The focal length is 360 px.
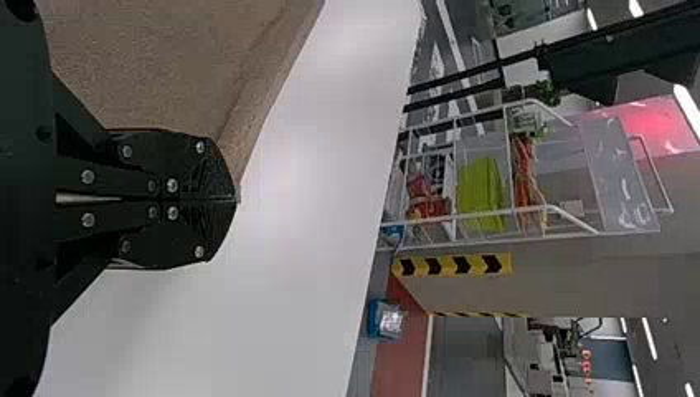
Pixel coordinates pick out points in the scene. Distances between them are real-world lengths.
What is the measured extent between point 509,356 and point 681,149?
4.865m

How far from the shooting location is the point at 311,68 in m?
0.537

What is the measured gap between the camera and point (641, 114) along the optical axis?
238.1 centimetres

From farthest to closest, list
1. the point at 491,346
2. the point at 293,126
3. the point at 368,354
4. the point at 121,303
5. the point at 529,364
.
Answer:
1. the point at 529,364
2. the point at 491,346
3. the point at 368,354
4. the point at 293,126
5. the point at 121,303

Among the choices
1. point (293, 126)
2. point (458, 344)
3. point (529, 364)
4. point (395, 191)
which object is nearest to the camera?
point (293, 126)

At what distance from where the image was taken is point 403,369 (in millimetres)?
2543

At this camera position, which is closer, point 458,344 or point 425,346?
point 425,346

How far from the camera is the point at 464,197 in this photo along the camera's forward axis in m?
1.787

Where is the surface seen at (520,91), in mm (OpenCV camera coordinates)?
(4553, -2892, 9815)

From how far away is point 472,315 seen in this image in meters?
2.808

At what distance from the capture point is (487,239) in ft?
6.238

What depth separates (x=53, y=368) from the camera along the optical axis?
22.3cm

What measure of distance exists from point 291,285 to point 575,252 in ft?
6.828

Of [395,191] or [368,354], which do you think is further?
[395,191]

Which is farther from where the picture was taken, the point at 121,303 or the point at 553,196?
the point at 553,196

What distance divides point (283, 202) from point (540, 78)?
11263 millimetres

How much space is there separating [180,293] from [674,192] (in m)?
2.534

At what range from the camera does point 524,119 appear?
1.922m

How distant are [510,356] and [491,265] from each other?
4711 mm

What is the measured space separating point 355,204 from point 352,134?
121mm

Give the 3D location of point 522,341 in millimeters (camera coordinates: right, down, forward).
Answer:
(2997, 2592, 6387)

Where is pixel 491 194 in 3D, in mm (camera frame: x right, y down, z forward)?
(648, -12, 1710)

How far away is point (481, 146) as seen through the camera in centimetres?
217.7
